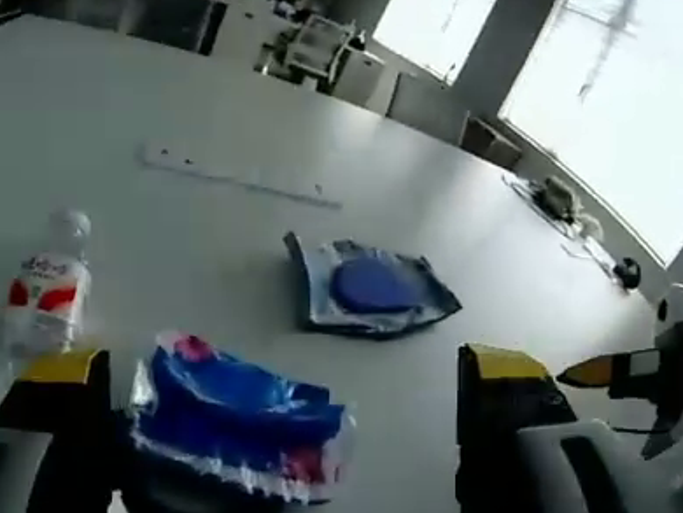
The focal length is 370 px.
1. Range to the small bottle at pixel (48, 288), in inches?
Roughly 6.5 in
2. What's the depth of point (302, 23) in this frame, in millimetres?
Roughly 2786 mm
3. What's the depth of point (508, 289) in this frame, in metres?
Roughly 0.609 m
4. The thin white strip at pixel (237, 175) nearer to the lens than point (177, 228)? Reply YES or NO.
NO
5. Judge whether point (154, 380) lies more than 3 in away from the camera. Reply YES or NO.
YES
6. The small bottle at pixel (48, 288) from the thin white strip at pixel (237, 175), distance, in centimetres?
Roughly 32.7 cm
